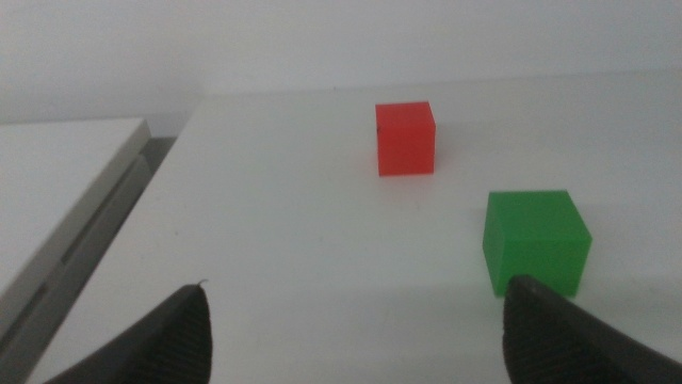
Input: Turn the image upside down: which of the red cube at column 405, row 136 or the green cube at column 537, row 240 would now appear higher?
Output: The green cube
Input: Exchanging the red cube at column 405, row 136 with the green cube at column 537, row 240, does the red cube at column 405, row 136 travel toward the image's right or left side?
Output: Right
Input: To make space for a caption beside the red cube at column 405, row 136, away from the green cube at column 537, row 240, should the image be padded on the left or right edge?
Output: Left
